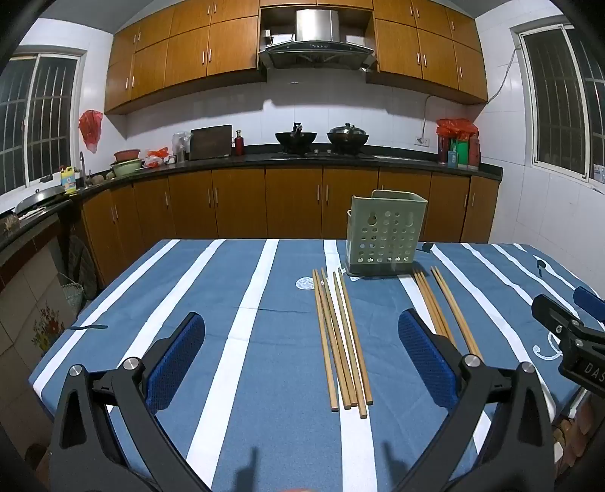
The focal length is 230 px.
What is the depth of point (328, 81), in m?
1.696
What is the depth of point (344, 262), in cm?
45.9
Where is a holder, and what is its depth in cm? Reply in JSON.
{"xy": [384, 237], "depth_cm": 38.7}
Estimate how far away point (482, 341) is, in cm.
23.4
